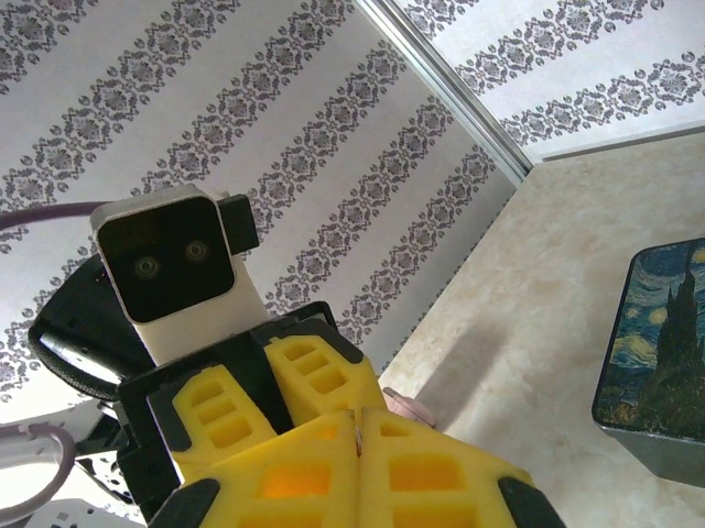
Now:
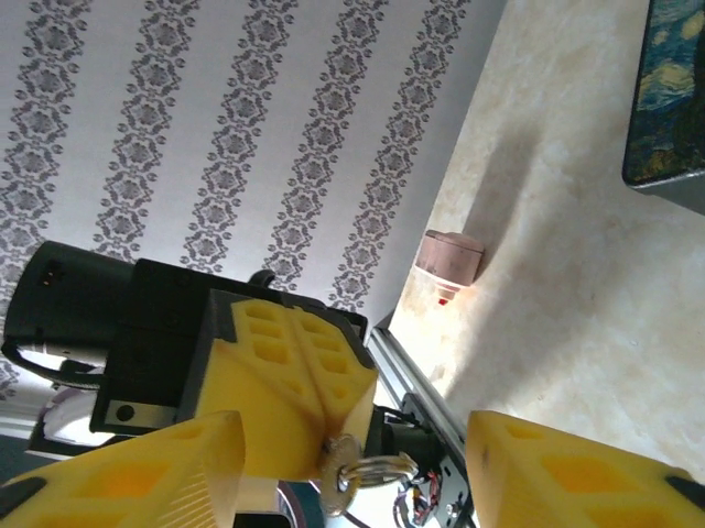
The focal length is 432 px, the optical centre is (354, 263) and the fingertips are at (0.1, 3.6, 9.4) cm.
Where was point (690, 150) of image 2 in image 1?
[651, 413]
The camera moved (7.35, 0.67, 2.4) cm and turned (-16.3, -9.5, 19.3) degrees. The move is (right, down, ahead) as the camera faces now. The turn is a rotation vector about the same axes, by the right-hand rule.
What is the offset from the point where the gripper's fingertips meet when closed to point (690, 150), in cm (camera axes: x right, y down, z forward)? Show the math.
Match in image 1: (651, 413)
Lens distortion: small
Corrected for the turn = (651, 413) rotated by (16.3, 9.5, -19.3) degrees = (778, 169)
Disparity in x = 778 - 690 = 88 px
Pixels from centre = 778 - 354 = 424 px
Depth = (focal length * move right - pixels from centre * move ahead) / disparity = (432 * 7.35 - 424 * 2.4) / 88 = (3175.2 - 1017.6) / 88 = 2157.6 / 88 = 24.5 cm
Right of the camera ~ 19.3 cm
Down from the camera ~ -6.6 cm
Offset = (right, down, depth) - fingertips = (19.3, -6.6, 24.5) - (0.1, 3.6, 9.4) = (19.2, -10.2, 15.1) cm
Is that point where the fingertips would close? no
